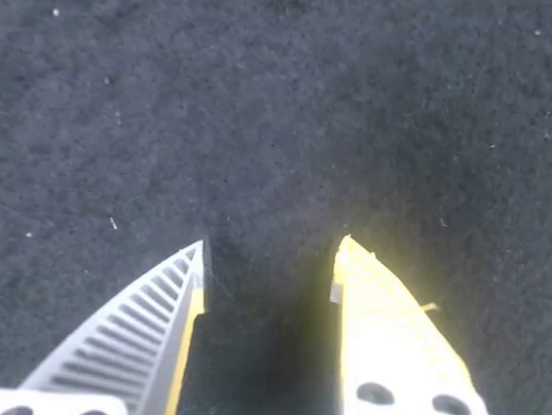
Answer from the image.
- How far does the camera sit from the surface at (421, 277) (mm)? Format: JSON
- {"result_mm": 136}
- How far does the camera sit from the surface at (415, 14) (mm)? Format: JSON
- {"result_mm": 117}
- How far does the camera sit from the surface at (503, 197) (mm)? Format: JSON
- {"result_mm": 136}
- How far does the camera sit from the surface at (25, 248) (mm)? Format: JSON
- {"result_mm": 112}
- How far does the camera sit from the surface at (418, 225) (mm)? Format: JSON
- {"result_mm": 132}
